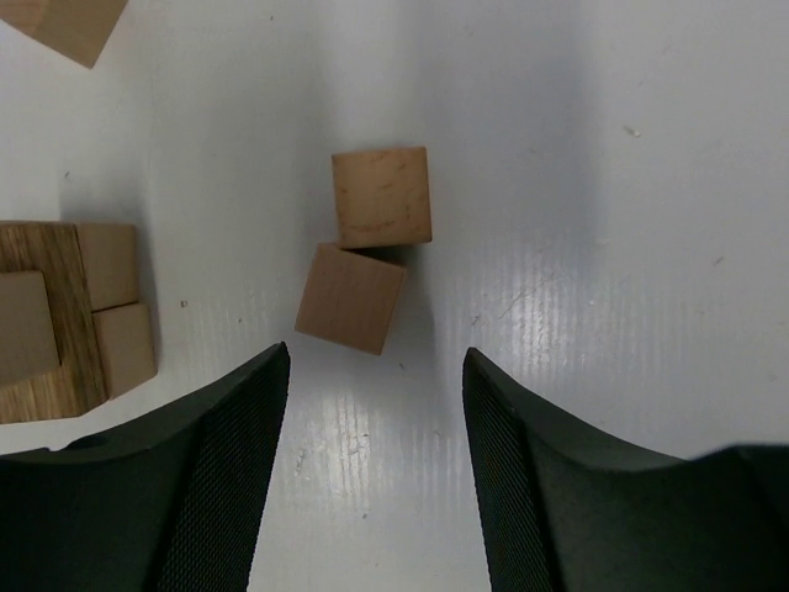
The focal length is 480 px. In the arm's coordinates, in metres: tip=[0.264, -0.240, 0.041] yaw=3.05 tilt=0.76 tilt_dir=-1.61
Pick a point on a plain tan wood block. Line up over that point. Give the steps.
Plain tan wood block: pixel (28, 350)
Going straight down, the gripper lands at: (375, 351)
Error right in the image ≈ -0.093 m
Error up in the image ≈ 0.005 m
Image right, in the arm's axes = (cos(yaw), sin(yaw)) = (cos(3.05), sin(3.05)) = (-0.996, 0.091)
Image up, in the arm's axes = (-sin(yaw), cos(yaw)) = (-0.091, -0.996)
Move = error right × image right + error up × image up = -0.093 × (-0.996, 0.091) + 0.005 × (-0.091, -0.996) = (0.092, -0.013) m
New position = tip + move = (0.264, -0.240) + (0.092, -0.013) = (0.356, -0.253) m
Length of the move = √(0.092² + (-0.013)²) = 0.093 m
Lined up before moving (within 0.02 m)? 0.093 ≥ 0.02, so no
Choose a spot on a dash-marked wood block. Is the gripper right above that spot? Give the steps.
Dash-marked wood block: pixel (75, 27)
Going straight down, the gripper lands at: (375, 351)
Error right in the image ≈ -0.102 m
Error up in the image ≈ 0.105 m
Image right, in the arm's axes = (cos(yaw), sin(yaw)) = (cos(3.05), sin(3.05)) = (-0.996, 0.091)
Image up, in the arm's axes = (-sin(yaw), cos(yaw)) = (-0.091, -0.996)
Move = error right × image right + error up × image up = -0.102 × (-0.996, 0.091) + 0.105 × (-0.091, -0.996) = (0.092, -0.114) m
New position = tip + move = (0.264, -0.240) + (0.092, -0.114) = (0.356, -0.354) m
Length of the move = √(0.092² + (-0.114)²) = 0.146 m
Lined up (within 0.02 m)? 0.146 ≥ 0.02, so no
